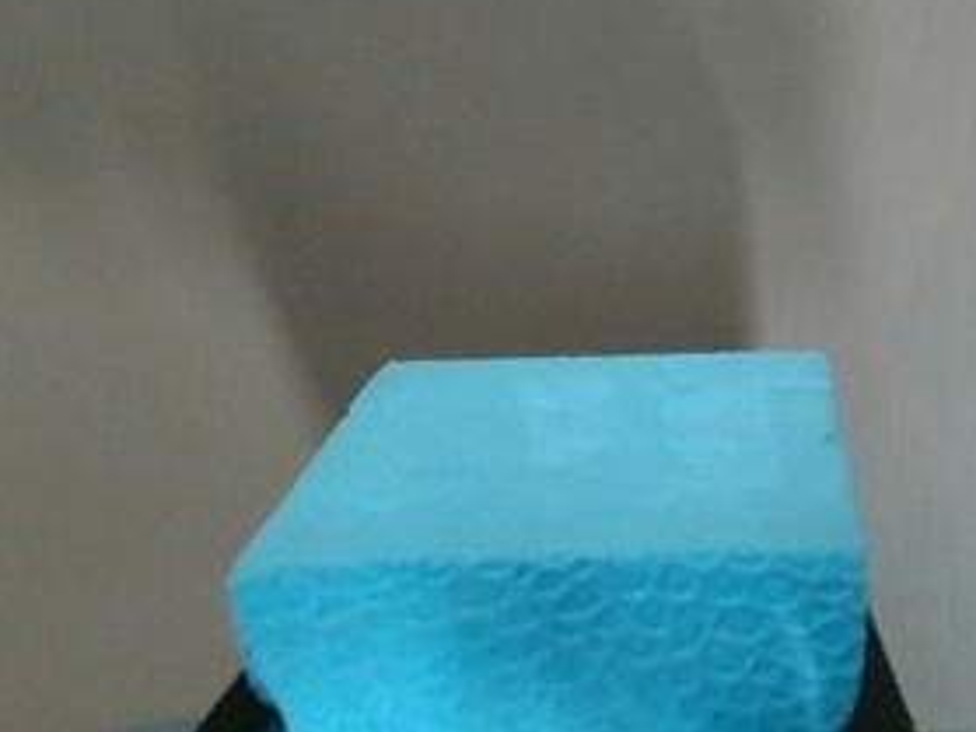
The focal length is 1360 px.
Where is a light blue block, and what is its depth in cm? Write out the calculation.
Location: (554, 604)
Edge pixels: (257, 684), (855, 684)
Size in the image = 855 - 257 = 598 px
Actual size ≈ 5.5 cm
Distance from the camera = focal length * actual size / size in the image = 1360 * 5.5 / 598 = 12.5 cm
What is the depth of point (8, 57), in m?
0.207
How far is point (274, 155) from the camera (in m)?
0.209
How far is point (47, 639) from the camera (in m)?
0.228
